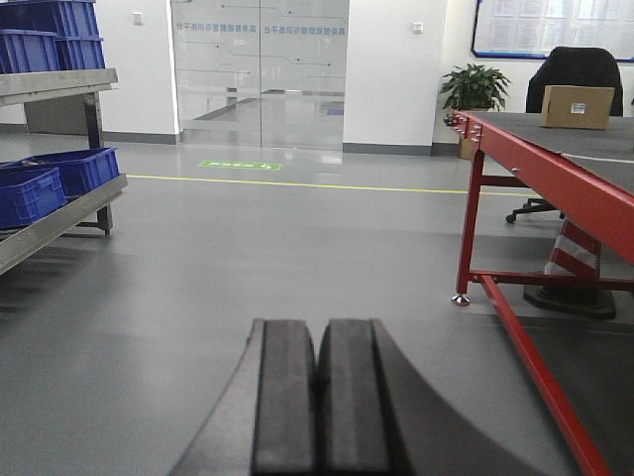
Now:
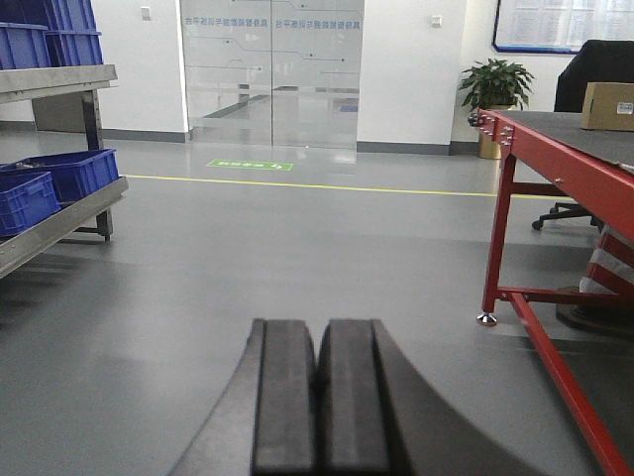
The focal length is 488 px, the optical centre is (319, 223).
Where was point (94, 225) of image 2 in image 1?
[95, 220]
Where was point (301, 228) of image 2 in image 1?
[290, 223]
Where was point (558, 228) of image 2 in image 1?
[530, 222]
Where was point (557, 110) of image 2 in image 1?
[527, 111]
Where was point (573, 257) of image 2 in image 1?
[542, 247]
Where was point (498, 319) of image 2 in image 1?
[471, 300]
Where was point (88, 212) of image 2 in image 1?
[93, 206]
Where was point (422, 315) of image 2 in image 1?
[402, 298]
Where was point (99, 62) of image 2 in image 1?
[101, 66]
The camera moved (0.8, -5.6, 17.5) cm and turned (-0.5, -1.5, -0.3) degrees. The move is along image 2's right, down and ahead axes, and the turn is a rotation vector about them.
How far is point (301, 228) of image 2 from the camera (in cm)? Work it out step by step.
Match in image 1: (290, 223)
Lens distortion: small
Corrected for the turn = (290, 223) rotated by (0.5, 1.5, 0.3) degrees = (303, 219)
Disparity in y = 219 - 228 = -9 px, too small to triangulate
Depth by eye ≈ 282.6 cm
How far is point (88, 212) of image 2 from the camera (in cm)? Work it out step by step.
Match in image 1: (93, 206)
Lens distortion: small
Corrected for the turn = (93, 206) rotated by (0.5, 1.5, 0.3) degrees = (108, 201)
Disparity in x = 108 - 88 = 20 px
Pixels from centre = 108 - 319 = -211 px
Depth = (focal length · move right - pixels from centre · move ahead) / disparity = (488 · 0.8 - (-211) · 17.5) / 20 = (390.4 - (-3692.5)) / 20 = 4082.9 / 20 = 204.1 cm
